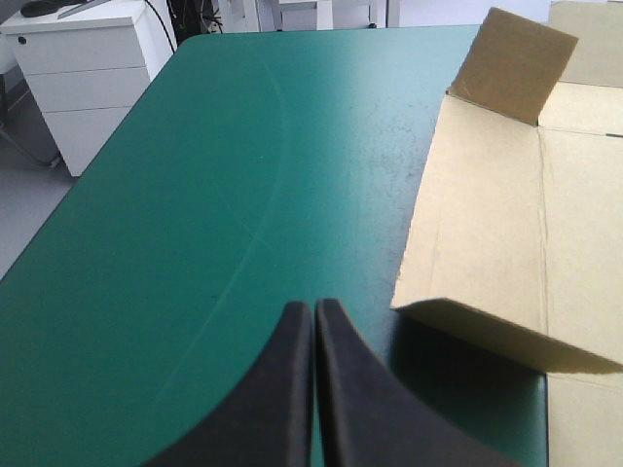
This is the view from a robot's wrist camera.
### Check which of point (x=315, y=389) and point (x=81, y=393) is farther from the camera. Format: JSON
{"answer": "point (x=81, y=393)"}

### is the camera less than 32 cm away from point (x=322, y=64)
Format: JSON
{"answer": false}

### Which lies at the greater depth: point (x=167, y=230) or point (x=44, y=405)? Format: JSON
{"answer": "point (x=167, y=230)"}

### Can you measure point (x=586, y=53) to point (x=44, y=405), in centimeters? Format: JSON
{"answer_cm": 50.4}

